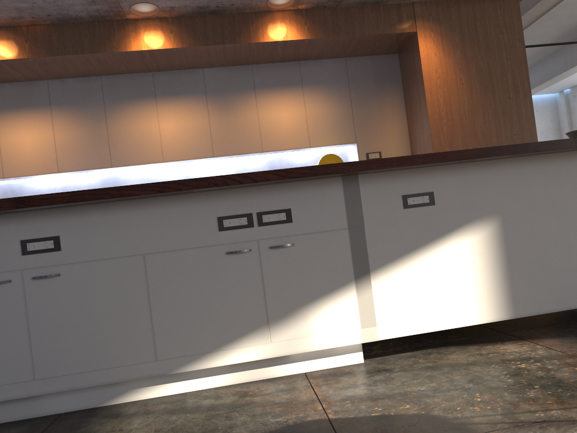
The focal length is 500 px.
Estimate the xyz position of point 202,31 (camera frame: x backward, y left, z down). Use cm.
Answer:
(-443, 95, -174)

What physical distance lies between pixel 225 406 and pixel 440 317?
1.10 m

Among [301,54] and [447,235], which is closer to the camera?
[447,235]

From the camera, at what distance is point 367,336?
2.39m

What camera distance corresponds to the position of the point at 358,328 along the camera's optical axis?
2.38m

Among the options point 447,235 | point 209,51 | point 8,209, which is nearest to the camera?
point 8,209

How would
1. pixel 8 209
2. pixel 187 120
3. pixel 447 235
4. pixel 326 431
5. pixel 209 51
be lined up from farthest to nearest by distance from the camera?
pixel 187 120 > pixel 209 51 > pixel 447 235 > pixel 8 209 > pixel 326 431

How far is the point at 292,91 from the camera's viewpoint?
5.08 meters

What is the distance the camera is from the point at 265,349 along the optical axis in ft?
7.60

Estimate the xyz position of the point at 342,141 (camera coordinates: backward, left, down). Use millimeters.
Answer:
(-5133, -334, -880)

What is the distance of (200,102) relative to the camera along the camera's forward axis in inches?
195

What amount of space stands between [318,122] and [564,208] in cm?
299

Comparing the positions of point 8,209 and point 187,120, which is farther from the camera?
point 187,120

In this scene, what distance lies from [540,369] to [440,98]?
3.26m

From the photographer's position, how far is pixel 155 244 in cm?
226

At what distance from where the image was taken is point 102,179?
5.01 metres

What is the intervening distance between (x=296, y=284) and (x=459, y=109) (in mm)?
3132

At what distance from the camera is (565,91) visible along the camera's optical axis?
14756 mm

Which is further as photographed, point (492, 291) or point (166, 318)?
point (492, 291)

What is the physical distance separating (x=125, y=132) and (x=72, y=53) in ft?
2.74

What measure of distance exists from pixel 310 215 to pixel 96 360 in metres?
1.16

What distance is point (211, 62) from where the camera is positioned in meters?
4.84

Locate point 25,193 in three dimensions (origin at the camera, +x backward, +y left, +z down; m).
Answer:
(-4.90, 2.79, -0.33)
